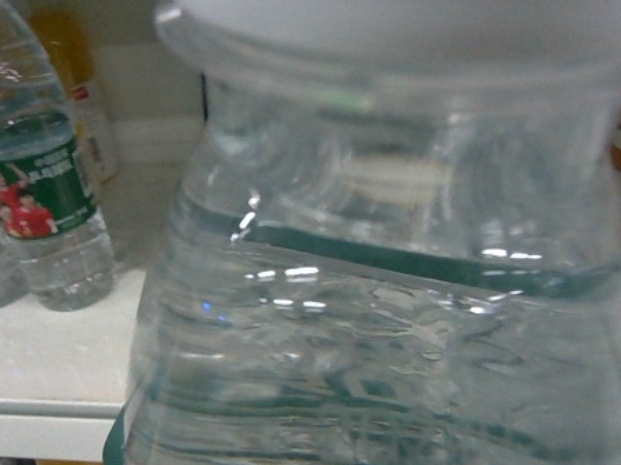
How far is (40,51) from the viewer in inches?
12.75

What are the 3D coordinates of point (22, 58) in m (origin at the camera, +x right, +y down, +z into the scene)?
(-0.165, -0.100, 0.313)

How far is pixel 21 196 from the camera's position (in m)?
0.330

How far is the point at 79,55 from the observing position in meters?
0.517

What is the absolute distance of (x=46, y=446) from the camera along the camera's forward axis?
30.7 cm

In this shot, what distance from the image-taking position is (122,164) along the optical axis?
1.940ft

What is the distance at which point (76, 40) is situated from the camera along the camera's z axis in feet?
1.707

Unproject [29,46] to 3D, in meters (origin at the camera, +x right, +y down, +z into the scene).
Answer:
(-0.163, -0.108, 0.318)

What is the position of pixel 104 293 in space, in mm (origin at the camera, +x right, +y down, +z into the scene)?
(-151, 44, 392)

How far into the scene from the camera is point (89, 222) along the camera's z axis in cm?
36.6

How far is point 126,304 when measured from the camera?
38.5 centimetres

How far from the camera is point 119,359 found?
0.336 m
